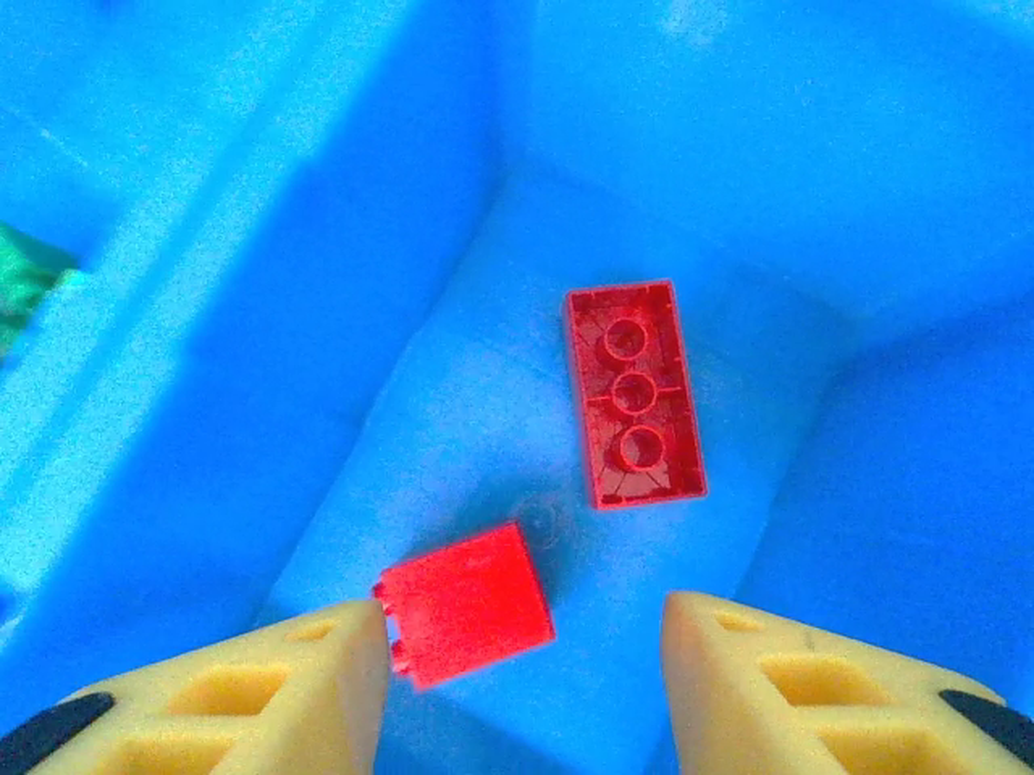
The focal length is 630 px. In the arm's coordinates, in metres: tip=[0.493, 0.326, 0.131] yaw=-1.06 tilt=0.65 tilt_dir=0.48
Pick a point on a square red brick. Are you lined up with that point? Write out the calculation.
Square red brick: at (466, 606)
Going straight down, the gripper lands at: (520, 581)
Offset right in the image ~ -0.014 m
Offset up in the image ~ -0.006 m
Image right, in the arm's axes = (cos(yaw), sin(yaw)) = (cos(-1.06), sin(-1.06)) = (0.489, -0.872)
Image up, in the arm's axes = (-sin(yaw), cos(yaw)) = (0.872, 0.489)
Move = offset right * image right + offset up * image up = -0.014 * (0.489, -0.872) + (-0.006) * (0.872, 0.489) = (-0.012, 0.009) m
Target = tip + move = (0.493, 0.326) + (-0.012, 0.009) = (0.481, 0.335) m
Distance to move = sqrt((-0.012)**2 + 0.009**2) = 0.015 m
Lined up (within 0.02 m)? 0.015 < 0.02, so yes
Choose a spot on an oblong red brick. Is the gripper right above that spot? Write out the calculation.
Oblong red brick: at (634, 396)
Going straight down, the gripper lands at: (520, 581)
Offset right in the image ~ 0.036 m
Offset up in the image ~ 0.051 m
Image right, in the arm's axes = (cos(yaw), sin(yaw)) = (cos(-1.06), sin(-1.06)) = (0.489, -0.872)
Image up, in the arm's axes = (-sin(yaw), cos(yaw)) = (0.872, 0.489)
Move = offset right * image right + offset up * image up = 0.036 * (0.489, -0.872) + 0.051 * (0.872, 0.489) = (0.062, -0.006) m
Target = tip + move = (0.493, 0.326) + (0.062, -0.006) = (0.555, 0.320) m
Distance to move = sqrt(0.062**2 + (-0.006)**2) = 0.062 m
Lined up (within 0.02 m)? 0.062 >= 0.02, so no
